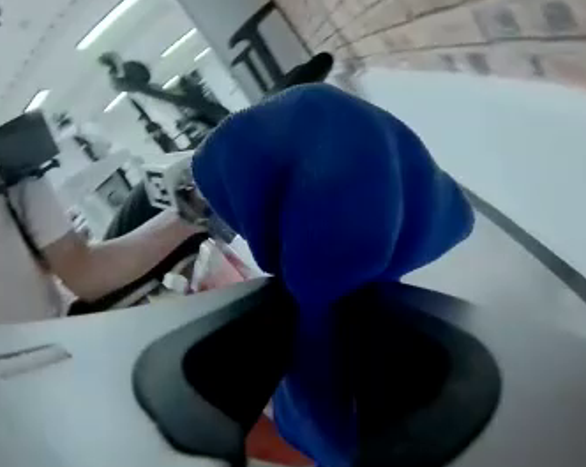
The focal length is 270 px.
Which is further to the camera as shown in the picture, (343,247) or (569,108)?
(569,108)

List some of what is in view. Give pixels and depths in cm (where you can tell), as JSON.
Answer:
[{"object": "cloth", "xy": [320, 207], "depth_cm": 8.9}, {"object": "red extinguisher", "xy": [270, 437]}]

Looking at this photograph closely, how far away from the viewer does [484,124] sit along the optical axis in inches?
13.44

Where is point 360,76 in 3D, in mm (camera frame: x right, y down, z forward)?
(241, -552, 817)

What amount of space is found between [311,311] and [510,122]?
0.382 meters

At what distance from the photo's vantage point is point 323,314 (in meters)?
0.102

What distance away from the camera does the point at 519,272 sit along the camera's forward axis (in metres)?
0.406

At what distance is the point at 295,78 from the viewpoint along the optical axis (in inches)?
32.87

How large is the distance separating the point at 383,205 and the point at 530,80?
0.314 m

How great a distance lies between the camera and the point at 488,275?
451 millimetres

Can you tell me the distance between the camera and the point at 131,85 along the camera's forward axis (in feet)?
2.624

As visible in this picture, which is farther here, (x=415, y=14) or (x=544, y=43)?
(x=415, y=14)

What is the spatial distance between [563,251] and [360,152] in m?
0.435

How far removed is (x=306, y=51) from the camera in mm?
1536

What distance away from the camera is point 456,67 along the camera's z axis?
1.063 feet

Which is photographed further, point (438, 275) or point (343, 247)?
point (438, 275)

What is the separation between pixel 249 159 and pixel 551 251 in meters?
0.491

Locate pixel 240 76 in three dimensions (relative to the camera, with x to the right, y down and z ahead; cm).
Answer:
(-30.2, -82.3, 126.0)
